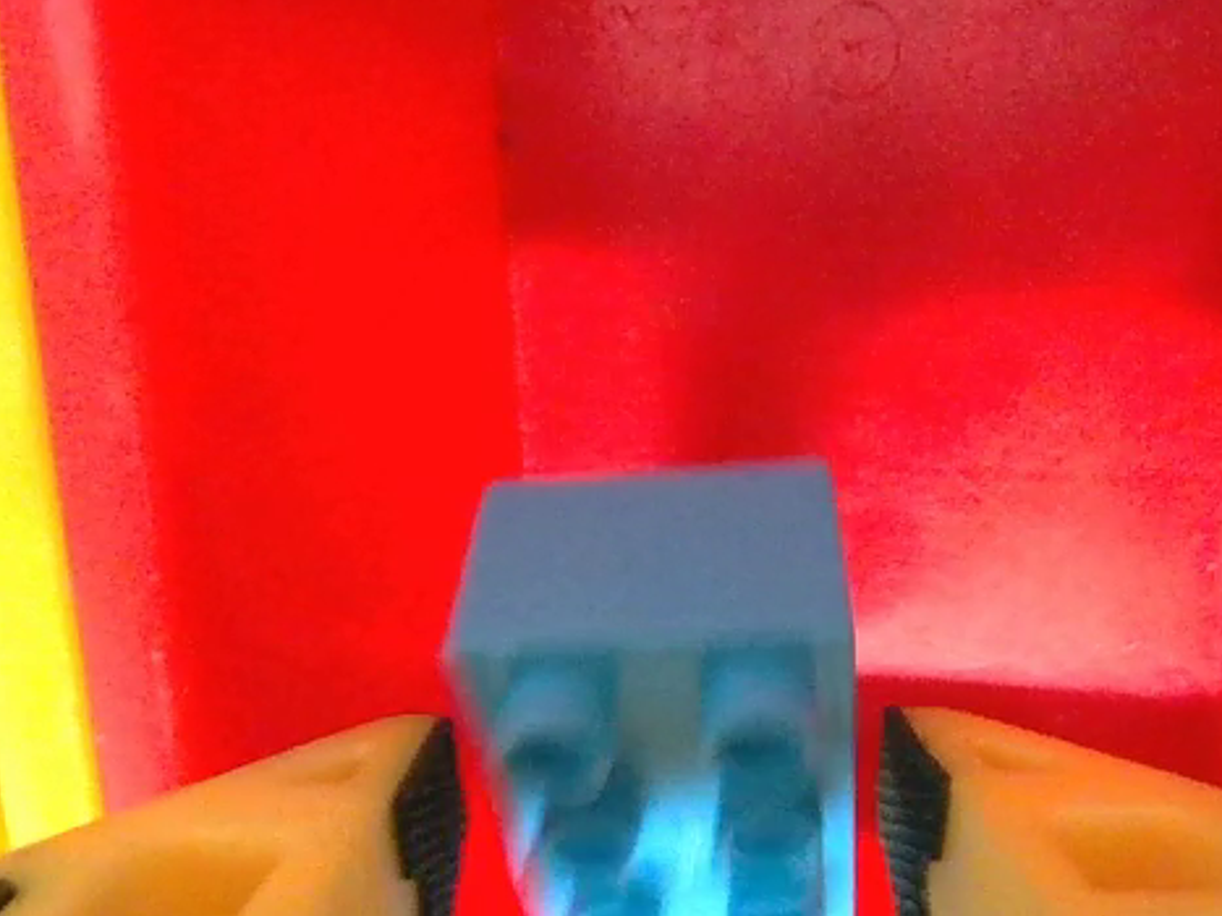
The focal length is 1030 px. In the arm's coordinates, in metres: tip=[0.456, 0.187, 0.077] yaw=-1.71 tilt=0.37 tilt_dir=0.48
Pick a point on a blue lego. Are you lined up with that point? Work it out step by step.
Blue lego: pixel (650, 582)
Going straight down, the gripper lands at: (669, 760)
Offset right in the picture ≈ -0.002 m
Offset up in the picture ≈ 0.016 m
Picture right, in the arm's axes = (cos(yaw), sin(yaw)) = (cos(-1.71), sin(-1.71)) = (-0.139, -0.990)
Picture up, in the arm's axes = (-sin(yaw), cos(yaw)) = (0.990, -0.139)
Move = offset right × picture right + offset up × picture up = -0.002 × (-0.139, -0.990) + 0.016 × (0.990, -0.139) = (0.016, 0.000) m
New position = tip + move = (0.456, 0.187) + (0.016, 0.000) = (0.472, 0.187) m
Length of the move = √(0.016² + 0.000²) = 0.016 m
Lined up (within 0.02 m)? 0.016 < 0.02, so yes
